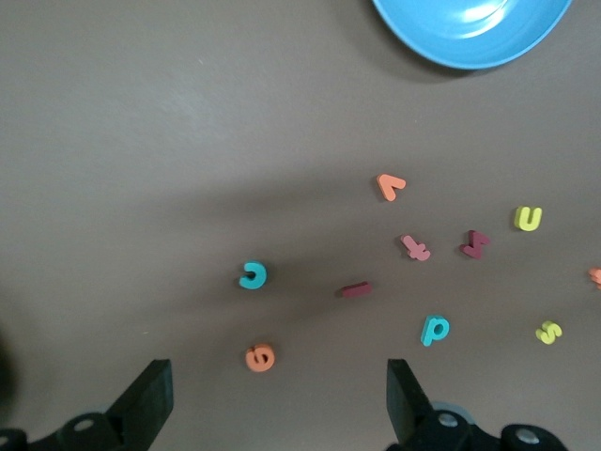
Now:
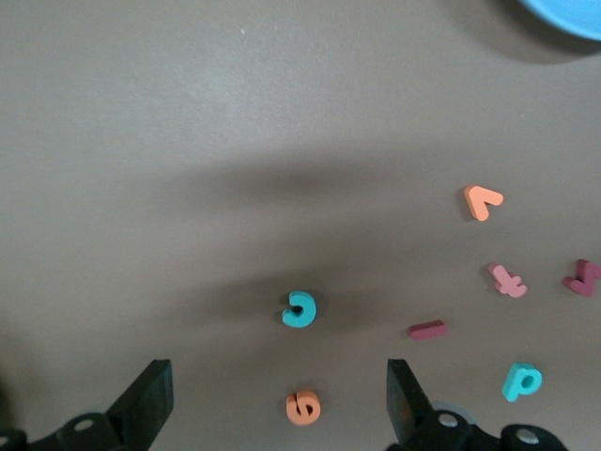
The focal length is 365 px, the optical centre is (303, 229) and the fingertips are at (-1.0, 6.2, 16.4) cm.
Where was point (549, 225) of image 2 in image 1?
[443, 203]
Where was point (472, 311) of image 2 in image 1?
[391, 273]
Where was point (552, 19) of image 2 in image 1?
[424, 54]
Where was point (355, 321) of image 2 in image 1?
[298, 284]
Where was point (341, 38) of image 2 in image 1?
[275, 65]
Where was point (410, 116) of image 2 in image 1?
[332, 122]
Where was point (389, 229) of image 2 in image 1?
[321, 210]
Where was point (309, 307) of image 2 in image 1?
[261, 272]
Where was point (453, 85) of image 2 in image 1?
[361, 98]
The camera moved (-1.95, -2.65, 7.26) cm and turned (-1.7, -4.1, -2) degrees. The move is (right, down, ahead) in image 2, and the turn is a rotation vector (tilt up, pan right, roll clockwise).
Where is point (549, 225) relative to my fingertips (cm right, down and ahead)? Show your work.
Same point in image 1: (443, 203)
Lens distortion: small
Corrected for the turn = (443, 203) rotated by (1.7, 4.1, 2) degrees = (475, 197)
Shift in x = 475 - 549 = -74 px
Pixels from centre = 475 - 303 = 172 px
Depth = (focal length * move right - pixels from centre * move ahead) / shift = (365 * (-1.95) - 172 * 7.26) / (-74) = (-711.75 - 1248.72) / (-74) = -1960.47 / (-74) = 26.5 cm
Right of the camera: about 18.1 cm
Down from the camera: about -0.3 cm
From the fingertips = (right, down, depth) - fingertips = (18.1, -0.3, 26.5) - (-1.0, 6.2, 16.4) = (19.1, -6.5, 10.1) cm
Would the fingertips close on that exact spot? no
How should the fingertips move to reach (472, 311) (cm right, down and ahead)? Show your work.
Same point in image 1: (391, 273)
Lens distortion: small
Corrected for the turn = (391, 273) rotated by (1.7, 4.1, 2) degrees = (417, 266)
Shift in x = 417 - 472 = -55 px
Pixels from centre = 417 - 303 = 114 px
Depth = (focal length * move right - pixels from centre * move ahead) / shift = (365 * (-1.95) - 114 * 7.26) / (-55) = (-711.75 - 827.64) / (-55) = -1539.39 / (-55) = 28.0 cm
Right of the camera = (x - centre x) * depth / focal length = (472 - 303) * 28.0 / 365 = 13.0 cm
Down from the camera = (y - centre y) * depth / focal length = (311 - 229) * 28.0 / 365 = 6.3 cm
From the fingertips = (right, down, depth) - fingertips = (13.0, 6.3, 28.0) - (-1.0, 6.2, 16.4) = (14.0, 0.1, 11.6) cm
Would the fingertips close on that exact spot? no
